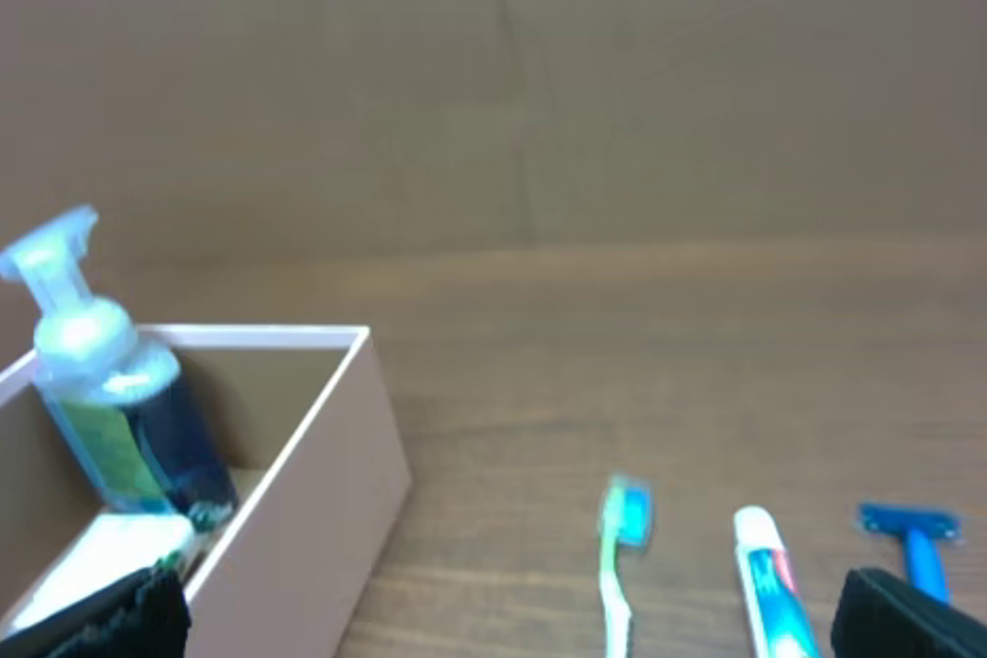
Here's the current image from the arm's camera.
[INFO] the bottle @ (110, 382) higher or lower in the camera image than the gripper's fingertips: higher
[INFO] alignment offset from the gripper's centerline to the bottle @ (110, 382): left: 188 millimetres, then down: 75 millimetres
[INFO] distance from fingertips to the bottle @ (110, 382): 297 millimetres
